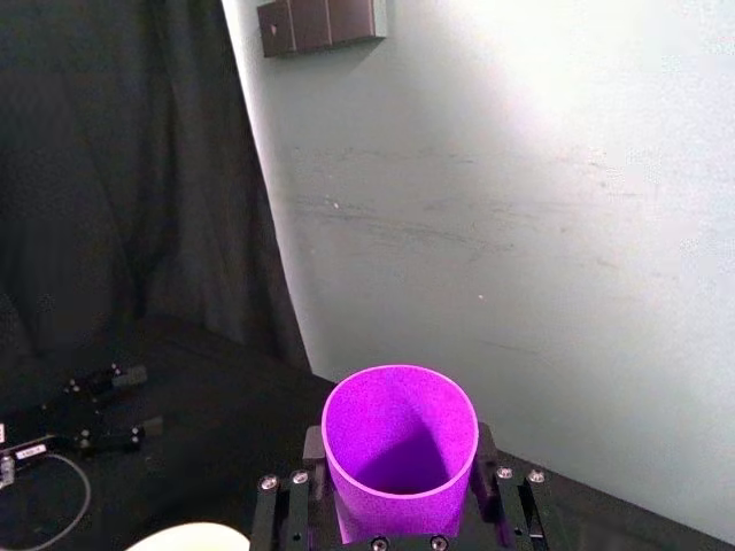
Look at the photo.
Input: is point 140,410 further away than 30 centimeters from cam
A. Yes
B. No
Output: A.
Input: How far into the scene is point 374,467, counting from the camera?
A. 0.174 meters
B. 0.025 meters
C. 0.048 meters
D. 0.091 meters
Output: A.
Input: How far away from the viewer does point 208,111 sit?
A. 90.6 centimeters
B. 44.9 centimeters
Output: A.
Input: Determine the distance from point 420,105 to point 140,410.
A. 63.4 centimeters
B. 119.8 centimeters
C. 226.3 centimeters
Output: A.
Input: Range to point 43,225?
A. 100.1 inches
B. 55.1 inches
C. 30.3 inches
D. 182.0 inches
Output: C.
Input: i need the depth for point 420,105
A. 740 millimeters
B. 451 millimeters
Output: A.
